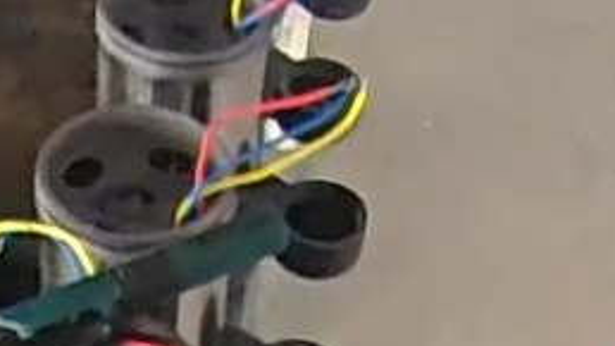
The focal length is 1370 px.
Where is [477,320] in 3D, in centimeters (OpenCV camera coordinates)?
(26.2, 22.8, 212.7)

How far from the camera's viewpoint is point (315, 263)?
79.2 centimetres

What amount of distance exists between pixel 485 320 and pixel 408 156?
0.288 metres

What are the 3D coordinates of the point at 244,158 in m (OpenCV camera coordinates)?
(-0.029, -0.006, 0.619)

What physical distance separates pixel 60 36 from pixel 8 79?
5.9 centimetres

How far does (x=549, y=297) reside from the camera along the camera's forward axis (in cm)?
219.4

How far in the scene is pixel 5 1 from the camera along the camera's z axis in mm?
980

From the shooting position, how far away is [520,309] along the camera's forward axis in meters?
2.157

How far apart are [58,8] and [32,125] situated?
11.7cm

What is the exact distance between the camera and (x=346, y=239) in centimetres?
80.6

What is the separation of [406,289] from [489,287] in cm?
15.7

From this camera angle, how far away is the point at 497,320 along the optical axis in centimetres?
214.4

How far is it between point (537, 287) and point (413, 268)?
9.38 inches

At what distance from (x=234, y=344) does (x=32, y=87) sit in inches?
11.30

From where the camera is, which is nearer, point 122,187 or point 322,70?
point 122,187

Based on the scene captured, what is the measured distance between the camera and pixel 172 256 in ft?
1.777

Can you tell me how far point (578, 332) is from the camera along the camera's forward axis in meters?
2.214

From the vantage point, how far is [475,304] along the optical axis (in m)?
2.125

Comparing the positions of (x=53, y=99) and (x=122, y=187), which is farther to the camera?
(x=53, y=99)

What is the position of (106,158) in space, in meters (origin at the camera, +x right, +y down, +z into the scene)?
(-0.095, -0.007, 0.639)
